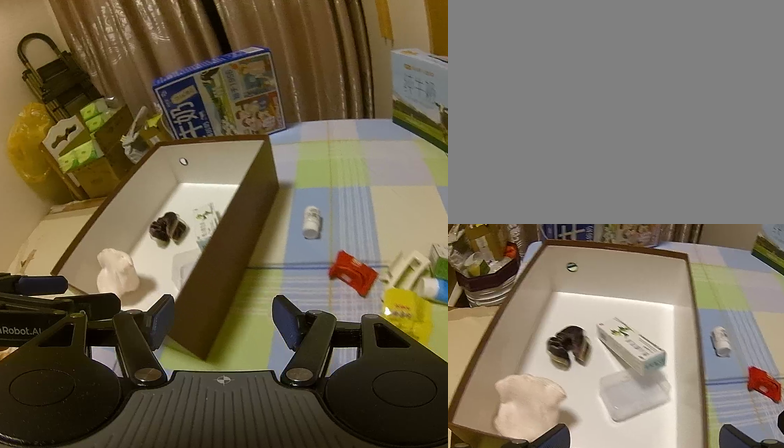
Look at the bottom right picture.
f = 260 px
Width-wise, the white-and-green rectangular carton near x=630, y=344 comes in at 0.044 meters.
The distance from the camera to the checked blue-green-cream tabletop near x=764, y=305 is 0.542 meters.
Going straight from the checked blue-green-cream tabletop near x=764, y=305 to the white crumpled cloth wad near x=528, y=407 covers 0.515 meters.
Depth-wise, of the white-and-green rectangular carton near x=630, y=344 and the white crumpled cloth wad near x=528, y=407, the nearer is the white crumpled cloth wad.
